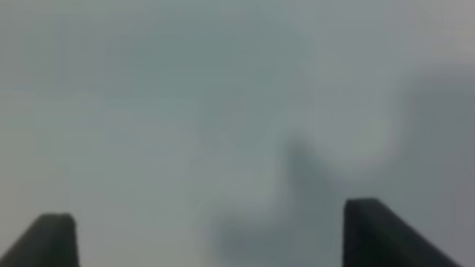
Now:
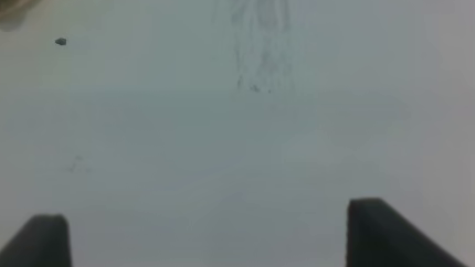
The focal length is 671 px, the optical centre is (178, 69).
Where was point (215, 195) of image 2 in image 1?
[197, 106]
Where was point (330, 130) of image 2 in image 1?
[314, 35]
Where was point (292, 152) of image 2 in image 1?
[274, 60]
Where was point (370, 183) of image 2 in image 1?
[351, 91]
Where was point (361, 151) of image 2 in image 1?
[344, 57]
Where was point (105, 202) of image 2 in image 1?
[87, 114]
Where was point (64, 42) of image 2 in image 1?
out of view
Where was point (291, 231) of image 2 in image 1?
[271, 141]
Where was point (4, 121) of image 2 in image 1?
out of view
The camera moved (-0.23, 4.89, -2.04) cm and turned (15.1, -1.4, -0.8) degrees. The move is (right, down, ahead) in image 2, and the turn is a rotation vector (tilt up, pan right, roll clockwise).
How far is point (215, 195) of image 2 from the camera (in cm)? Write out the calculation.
Match in image 1: (197, 106)
Lens distortion: small
Corrected for the turn = (197, 106) rotated by (-15.1, 1.4, 0.8) degrees = (213, 291)
Shift in y = 291 - 195 = 96 px
Pixels from centre = 291 - 69 = 222 px
Depth = (focal length * move down - pixels from centre * move ahead) / shift = (671 * 4.89 - 222 * (-2.04)) / 96 = (3281.19 - (-452.88)) / 96 = 3734.07 / 96 = 38.9 cm
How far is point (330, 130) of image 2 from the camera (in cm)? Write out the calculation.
Match in image 1: (314, 35)
Lens distortion: small
Corrected for the turn = (314, 35) rotated by (-15.1, 1.4, 0.8) degrees = (334, 216)
Shift in y = 216 - 130 = 86 px
Pixels from centre = 216 - 69 = 147 px
Depth = (focal length * move down - pixels from centre * move ahead) / shift = (671 * 4.89 - 147 * (-2.04)) / 86 = (3281.19 - (-299.88)) / 86 = 3581.07 / 86 = 41.6 cm
